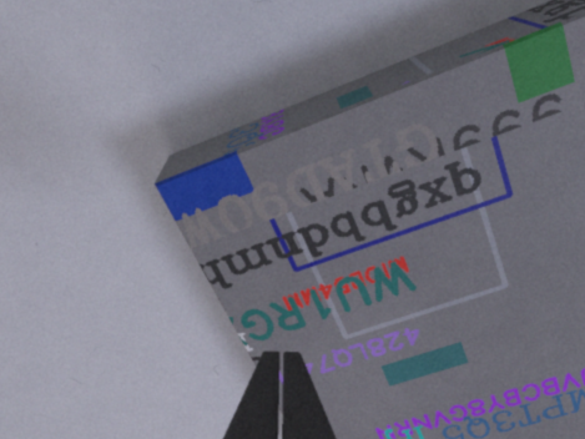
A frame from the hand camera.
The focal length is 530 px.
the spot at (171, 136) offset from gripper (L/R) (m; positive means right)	-0.034
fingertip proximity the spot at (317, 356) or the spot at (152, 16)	spot at (317, 356)
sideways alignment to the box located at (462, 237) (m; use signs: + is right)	0.049
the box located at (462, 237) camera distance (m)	0.147
